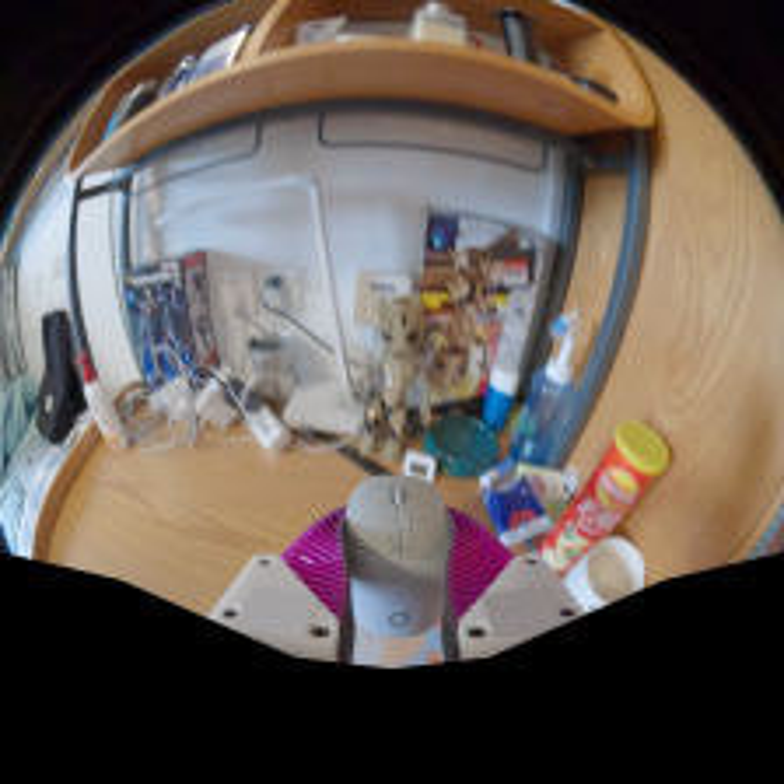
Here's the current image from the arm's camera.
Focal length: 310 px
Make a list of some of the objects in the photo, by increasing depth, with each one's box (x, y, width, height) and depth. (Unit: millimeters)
red chips canister: [539, 420, 129, 158]; 200 mm
white cup: [564, 536, 80, 76]; 253 mm
blue snack packet: [483, 472, 70, 74]; 378 mm
blue spray bottle: [511, 312, 67, 154]; 393 mm
beige figurine: [360, 298, 70, 164]; 415 mm
beige figurine: [472, 256, 32, 59]; 421 mm
white power strip: [228, 378, 62, 74]; 466 mm
teal round container: [424, 416, 73, 60]; 481 mm
blue bottle with white cap: [483, 368, 35, 62]; 485 mm
white desk lamp: [154, 172, 210, 262]; 539 mm

